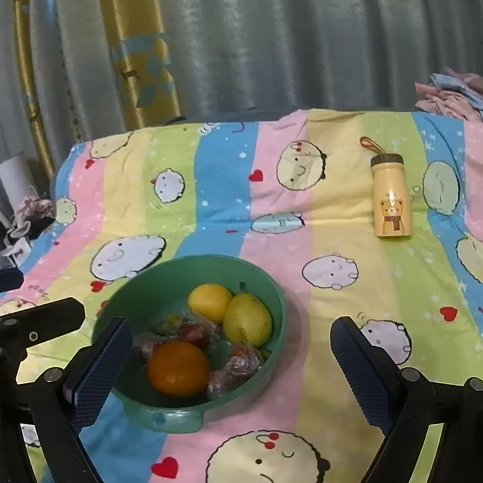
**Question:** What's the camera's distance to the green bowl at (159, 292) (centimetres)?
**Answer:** Depth: 34.4cm.

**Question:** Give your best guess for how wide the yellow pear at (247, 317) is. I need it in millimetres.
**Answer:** Something like 52mm.

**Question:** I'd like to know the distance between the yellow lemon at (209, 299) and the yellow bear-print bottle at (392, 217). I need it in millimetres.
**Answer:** Somewhere around 314mm.

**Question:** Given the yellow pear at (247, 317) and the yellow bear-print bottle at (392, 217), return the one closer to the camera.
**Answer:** The yellow pear.

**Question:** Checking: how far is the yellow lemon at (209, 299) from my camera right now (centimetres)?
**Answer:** Around 31.8cm.

